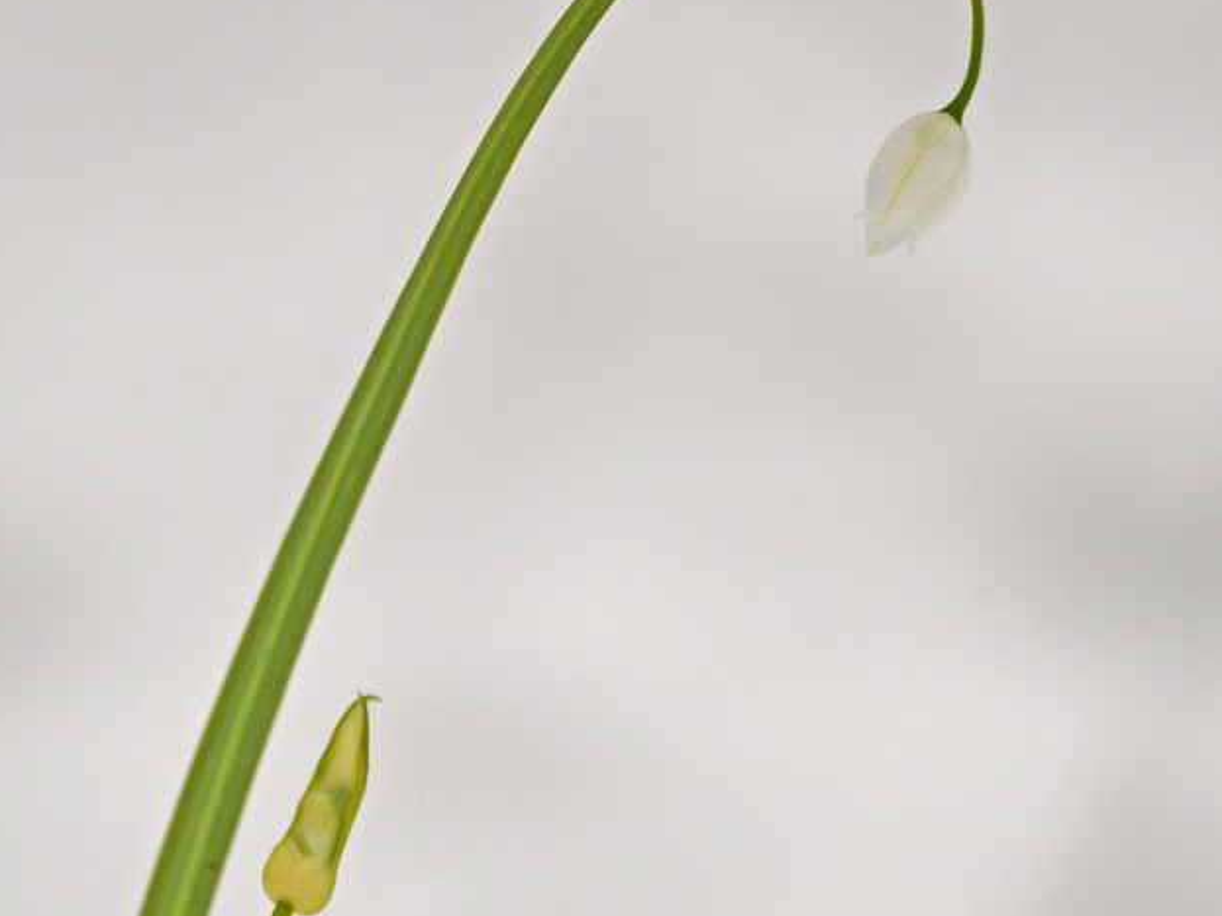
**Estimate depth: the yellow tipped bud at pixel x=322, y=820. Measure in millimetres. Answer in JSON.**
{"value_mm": 165}

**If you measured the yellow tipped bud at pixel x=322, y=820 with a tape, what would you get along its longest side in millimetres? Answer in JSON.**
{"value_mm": 14}

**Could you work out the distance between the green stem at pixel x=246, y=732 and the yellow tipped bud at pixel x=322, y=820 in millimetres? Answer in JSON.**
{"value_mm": 10}

